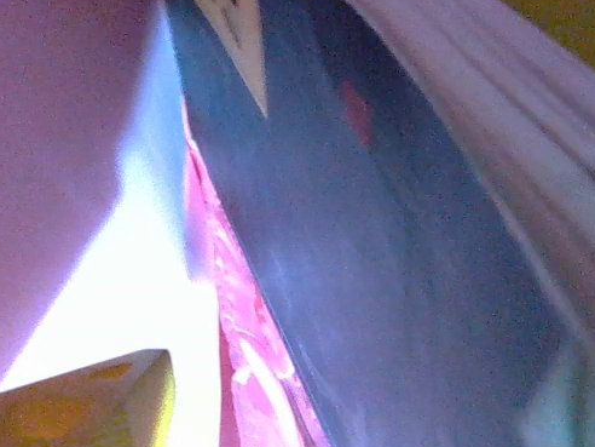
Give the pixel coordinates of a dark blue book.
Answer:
(381, 274)

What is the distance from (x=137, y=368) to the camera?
0.082 meters

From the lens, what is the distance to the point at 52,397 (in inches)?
2.91

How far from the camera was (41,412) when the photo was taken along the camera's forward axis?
74 millimetres

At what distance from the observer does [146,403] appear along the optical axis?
82 mm

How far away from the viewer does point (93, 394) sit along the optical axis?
0.074 metres

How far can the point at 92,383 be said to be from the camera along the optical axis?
7.7cm

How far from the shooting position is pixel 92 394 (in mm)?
74

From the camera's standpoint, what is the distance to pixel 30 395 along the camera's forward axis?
0.074m
